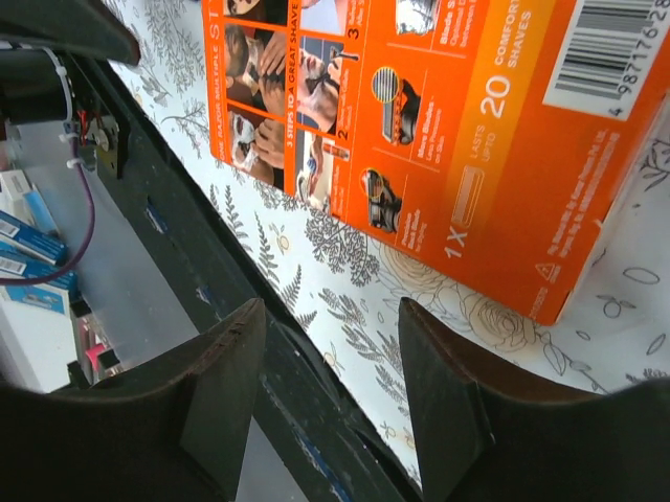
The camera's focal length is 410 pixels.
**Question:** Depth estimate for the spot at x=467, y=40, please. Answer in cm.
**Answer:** 10.4 cm

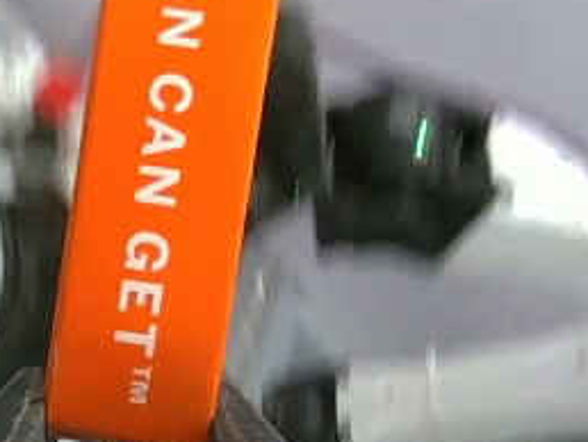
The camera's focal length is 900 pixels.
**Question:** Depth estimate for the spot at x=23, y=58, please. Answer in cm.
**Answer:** 75.3 cm

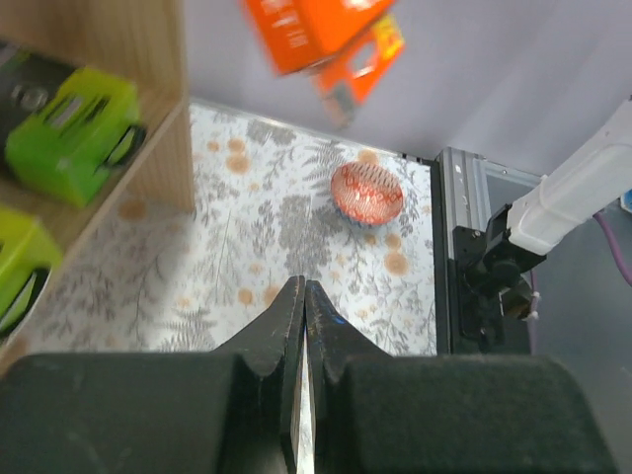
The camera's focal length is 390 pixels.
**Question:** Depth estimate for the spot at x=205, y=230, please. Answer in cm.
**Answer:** 56.8 cm

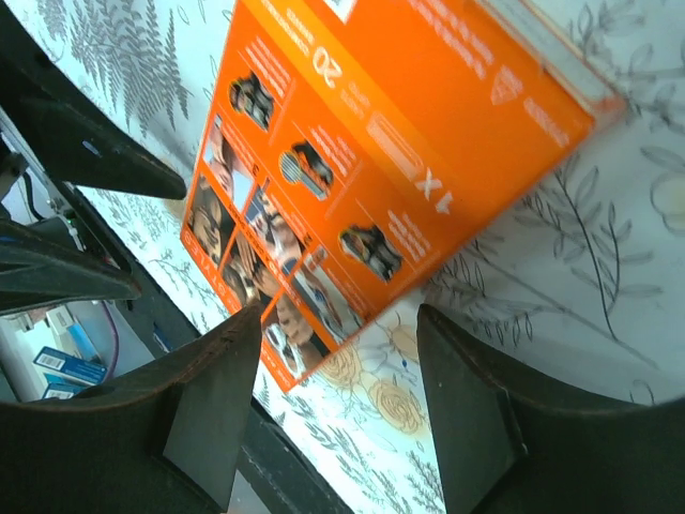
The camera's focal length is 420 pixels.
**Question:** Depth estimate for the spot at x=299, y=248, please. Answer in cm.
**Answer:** 14.7 cm

